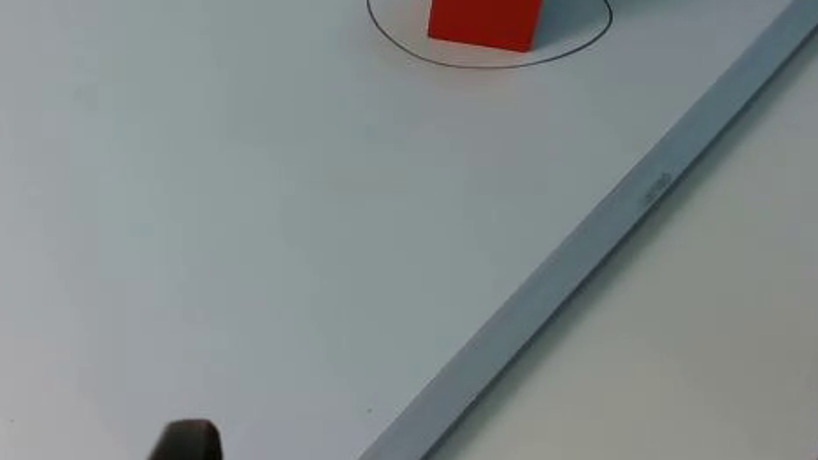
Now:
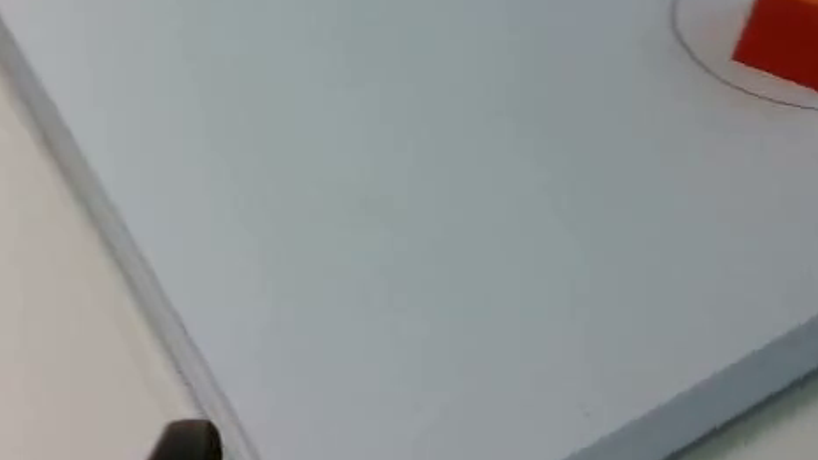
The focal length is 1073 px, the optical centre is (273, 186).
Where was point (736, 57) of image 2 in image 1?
[430, 33]
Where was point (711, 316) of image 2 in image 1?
[456, 277]
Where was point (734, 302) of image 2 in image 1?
[473, 260]
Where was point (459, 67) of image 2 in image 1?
[185, 92]
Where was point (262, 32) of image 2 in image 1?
out of view
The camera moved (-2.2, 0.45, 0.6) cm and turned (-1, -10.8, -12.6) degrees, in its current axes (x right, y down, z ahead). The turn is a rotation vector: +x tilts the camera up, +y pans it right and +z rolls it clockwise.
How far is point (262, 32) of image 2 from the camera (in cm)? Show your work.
Same point in image 1: out of view, so can't triangulate
Depth ≈ 54.7 cm
